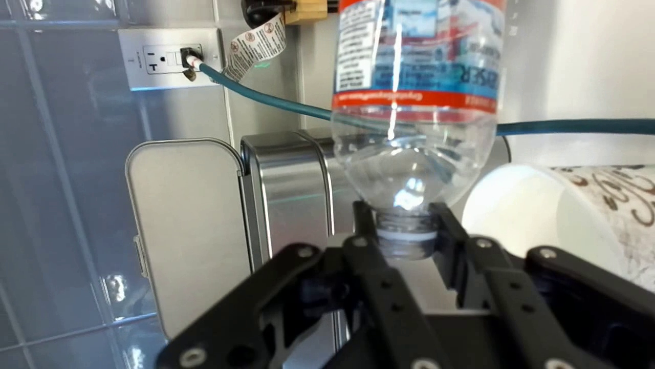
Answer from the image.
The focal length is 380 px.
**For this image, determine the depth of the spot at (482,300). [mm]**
103 mm

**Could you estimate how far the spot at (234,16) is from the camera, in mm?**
463 mm

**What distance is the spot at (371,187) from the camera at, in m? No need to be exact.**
0.15 m

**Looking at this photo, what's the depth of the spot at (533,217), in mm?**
166 mm

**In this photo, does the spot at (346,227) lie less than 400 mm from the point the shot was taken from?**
yes

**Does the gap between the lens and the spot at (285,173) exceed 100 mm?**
yes

